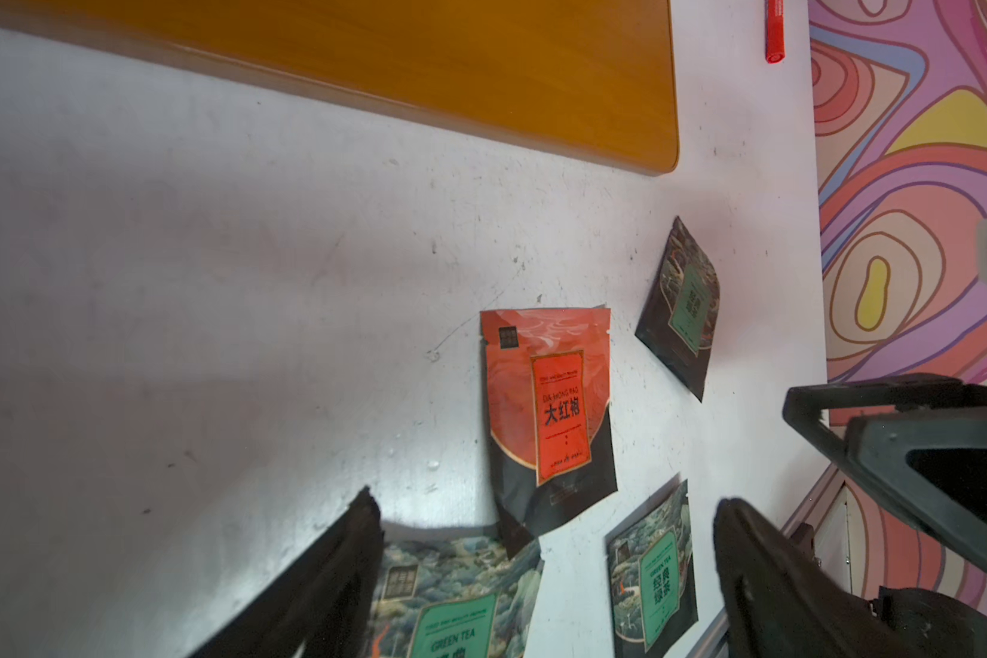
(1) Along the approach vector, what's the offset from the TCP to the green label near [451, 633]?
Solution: 1.1 cm.
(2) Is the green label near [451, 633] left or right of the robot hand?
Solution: Left.
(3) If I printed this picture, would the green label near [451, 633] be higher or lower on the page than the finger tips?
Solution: Lower.
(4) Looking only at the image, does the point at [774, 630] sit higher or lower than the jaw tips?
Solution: Lower.
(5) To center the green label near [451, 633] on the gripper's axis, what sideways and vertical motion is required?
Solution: Left: 3.3 cm and down: 7.1 cm.
